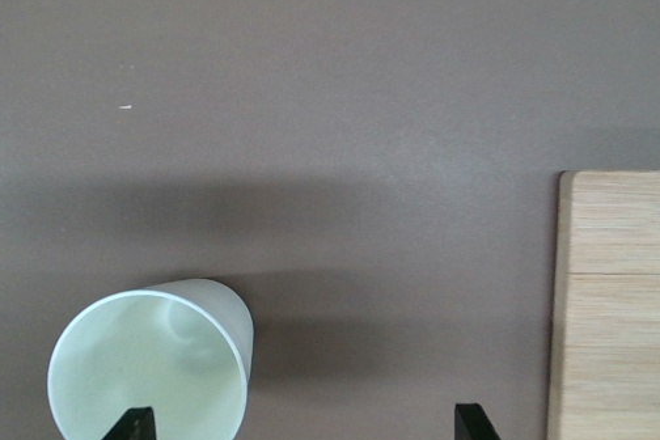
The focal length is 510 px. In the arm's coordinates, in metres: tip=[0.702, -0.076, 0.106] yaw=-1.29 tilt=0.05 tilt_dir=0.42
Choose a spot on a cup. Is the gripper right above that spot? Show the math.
Cup: pixel (168, 346)
Going straight down, the gripper lands at: (317, 328)
Offset right in the image: about -0.079 m
Offset up in the image: about -0.007 m
Image right, in the arm's axes = (cos(yaw), sin(yaw)) = (cos(-1.29), sin(-1.29)) = (0.277, -0.961)
Image up, in the arm's axes = (-sin(yaw), cos(yaw)) = (0.961, 0.277)
Move = offset right * image right + offset up * image up = -0.079 * (0.277, -0.961) + (-0.007) * (0.961, 0.277) = (-0.029, 0.074) m
New position = tip + move = (0.702, -0.076) + (-0.029, 0.074) = (0.673, -0.002) m
Distance to move = sqrt((-0.029)^2 + 0.074^2) = 0.079 m
Lined up (within 0.02 m)? 0.079 >= 0.02, so no
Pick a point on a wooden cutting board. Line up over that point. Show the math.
Wooden cutting board: pixel (644, 235)
Going straight down, the gripper lands at: (317, 328)
Offset right in the image: about 0.166 m
Offset up in the image: about 0.050 m
Image right, in the arm's axes = (cos(yaw), sin(yaw)) = (cos(-1.29), sin(-1.29)) = (0.277, -0.961)
Image up, in the arm's axes = (-sin(yaw), cos(yaw)) = (0.961, 0.277)
Move = offset right * image right + offset up * image up = 0.166 * (0.277, -0.961) + 0.050 * (0.961, 0.277) = (0.094, -0.146) m
New position = tip + move = (0.702, -0.076) + (0.094, -0.146) = (0.796, -0.222) m
Distance to move = sqrt(0.094^2 + (-0.146)^2) = 0.174 m
Lined up already (within 0.02 m)? 0.174 >= 0.02, so no
